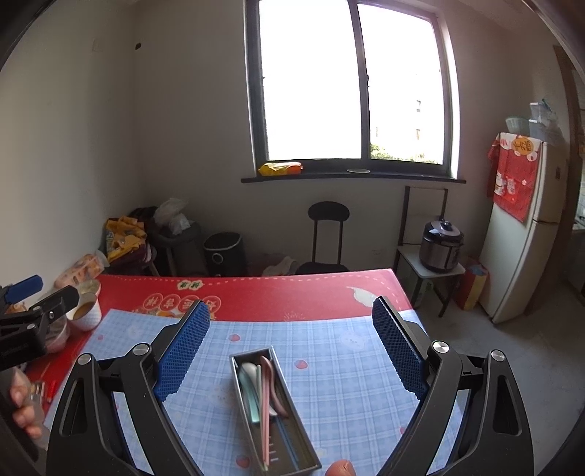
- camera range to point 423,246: 118.6 cm
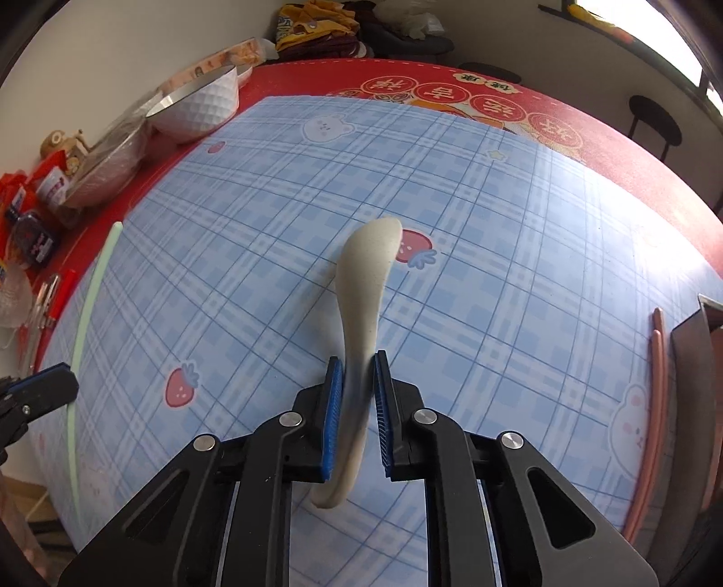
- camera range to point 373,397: 11.8 cm
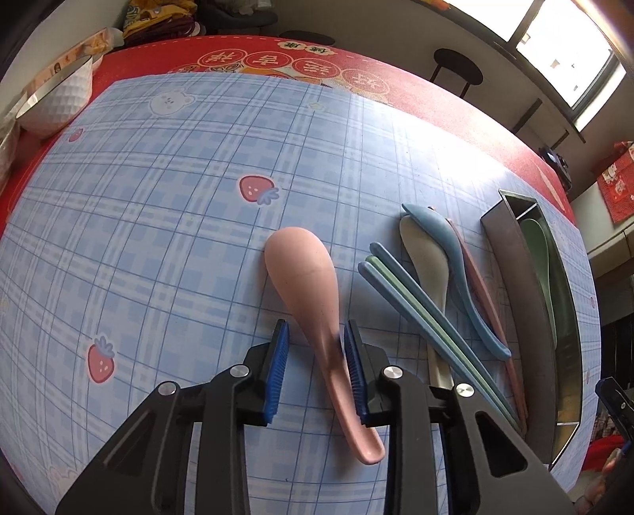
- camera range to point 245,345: 12.3 cm
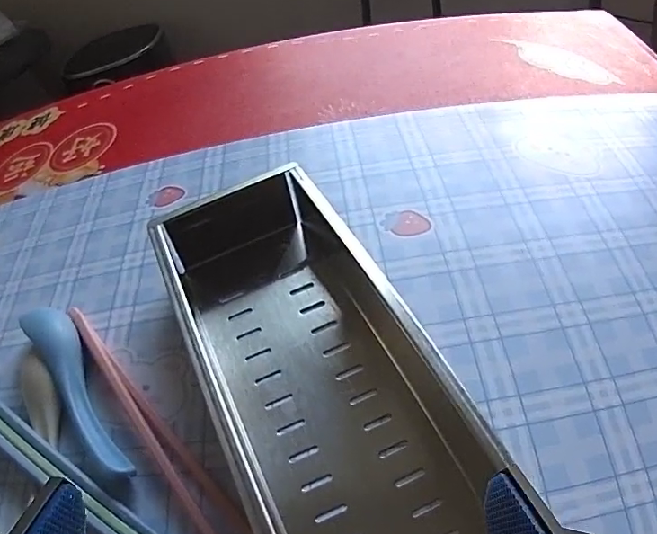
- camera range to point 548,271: 29.9 cm
